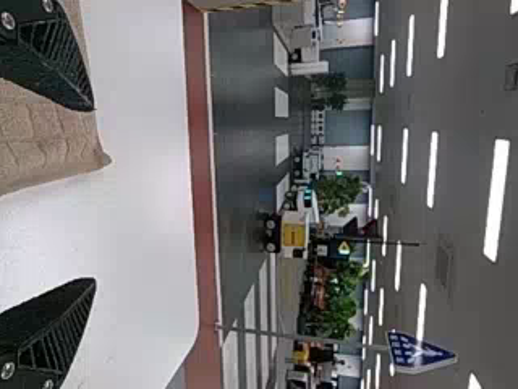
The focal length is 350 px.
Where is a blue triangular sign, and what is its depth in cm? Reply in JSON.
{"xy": [418, 357], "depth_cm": 275.1}
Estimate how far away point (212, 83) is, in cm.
329.6
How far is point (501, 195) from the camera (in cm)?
347.2
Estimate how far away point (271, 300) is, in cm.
621.1
